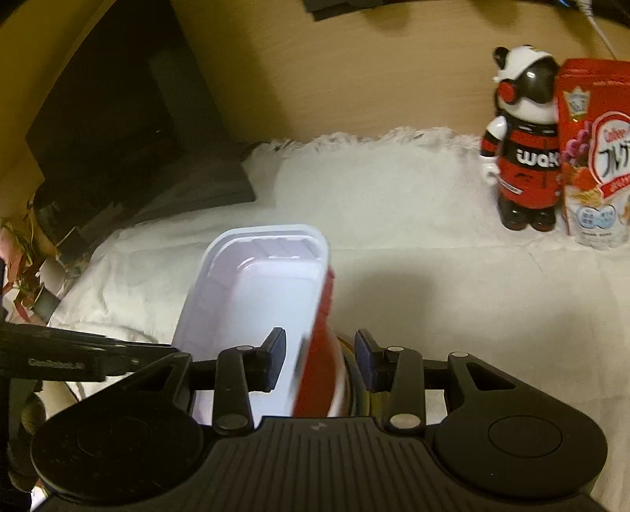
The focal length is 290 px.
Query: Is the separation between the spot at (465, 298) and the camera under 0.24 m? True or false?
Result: false
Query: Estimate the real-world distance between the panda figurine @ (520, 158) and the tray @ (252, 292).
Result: 0.321 m
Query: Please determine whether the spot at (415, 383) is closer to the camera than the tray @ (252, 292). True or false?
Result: true
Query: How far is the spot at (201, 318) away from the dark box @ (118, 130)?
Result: 0.458 m
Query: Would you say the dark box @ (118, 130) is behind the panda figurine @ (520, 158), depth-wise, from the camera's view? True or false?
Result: true
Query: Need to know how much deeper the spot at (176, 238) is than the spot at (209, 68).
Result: 0.105 m
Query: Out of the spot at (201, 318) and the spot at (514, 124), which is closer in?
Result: the spot at (201, 318)
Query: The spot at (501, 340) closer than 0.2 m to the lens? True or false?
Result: false
